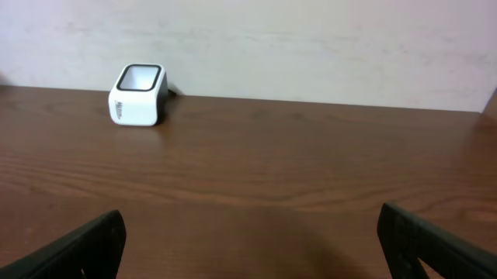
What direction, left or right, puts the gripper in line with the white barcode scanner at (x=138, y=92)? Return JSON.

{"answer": "left"}

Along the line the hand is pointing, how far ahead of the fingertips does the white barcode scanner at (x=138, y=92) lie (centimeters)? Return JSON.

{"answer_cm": 37.7}

